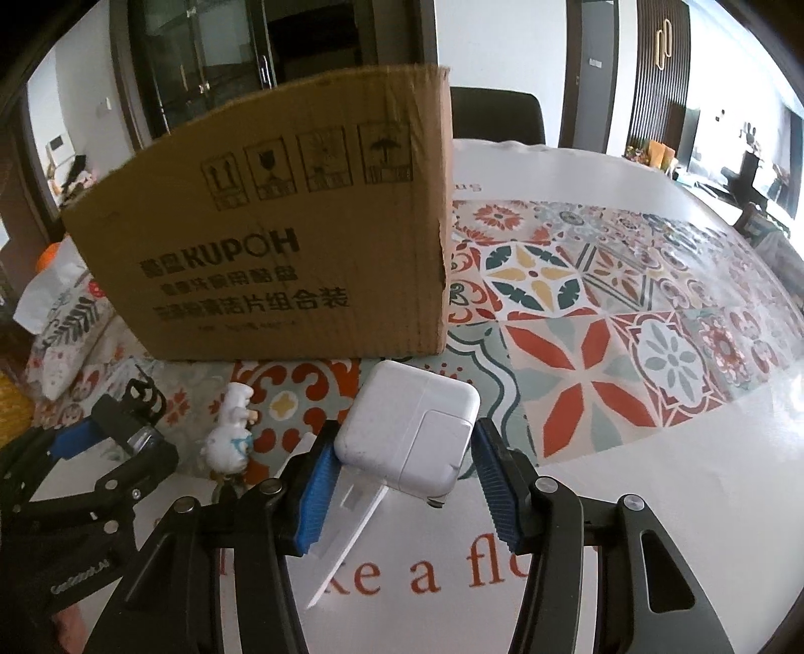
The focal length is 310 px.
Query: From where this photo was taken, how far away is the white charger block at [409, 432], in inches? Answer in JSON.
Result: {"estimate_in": 3.9}
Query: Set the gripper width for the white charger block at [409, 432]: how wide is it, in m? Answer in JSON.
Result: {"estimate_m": 0.041}
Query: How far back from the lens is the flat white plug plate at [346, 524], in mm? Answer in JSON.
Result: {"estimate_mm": 115}
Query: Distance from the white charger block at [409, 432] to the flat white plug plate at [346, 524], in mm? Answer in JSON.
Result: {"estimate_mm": 57}
